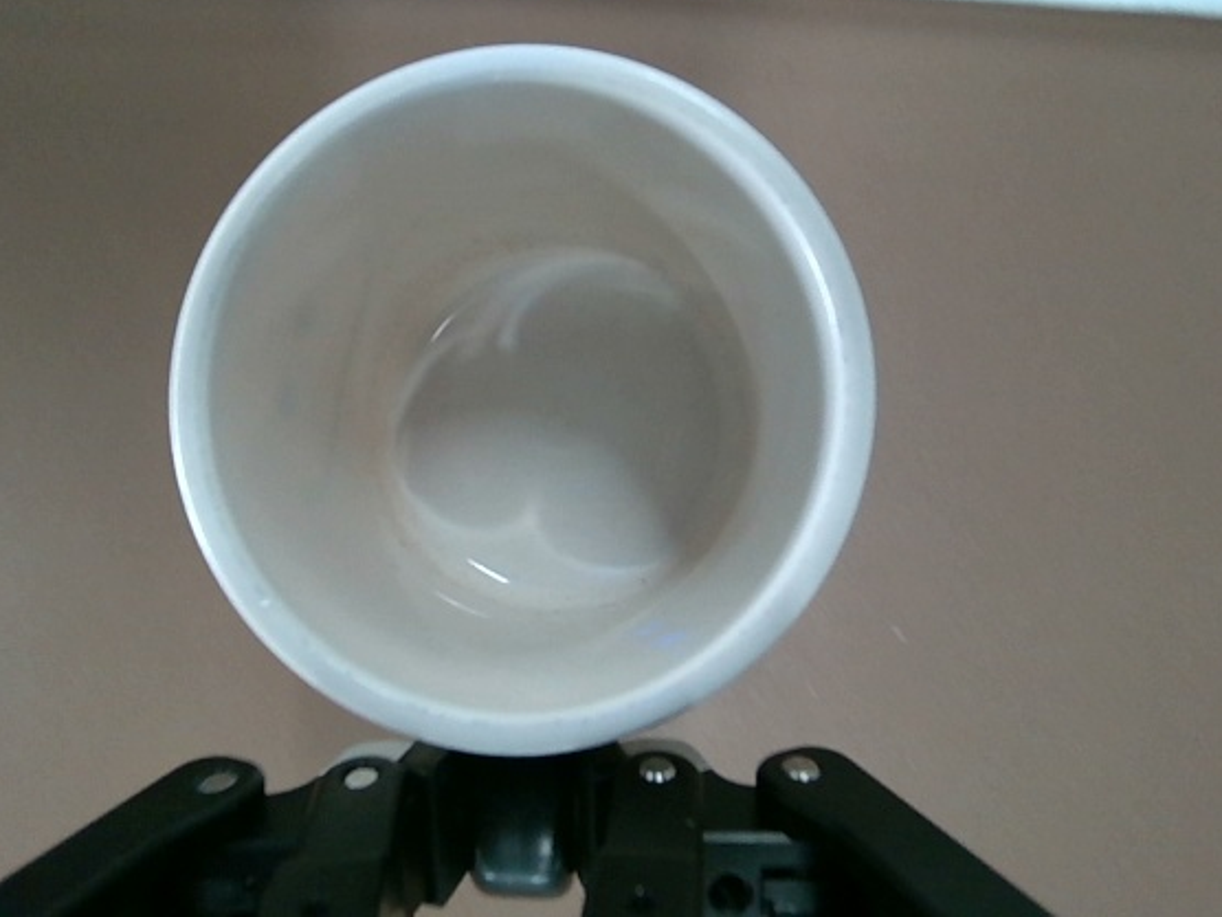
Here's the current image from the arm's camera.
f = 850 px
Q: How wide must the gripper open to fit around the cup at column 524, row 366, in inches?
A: around 4.0 in
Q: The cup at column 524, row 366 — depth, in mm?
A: around 199 mm
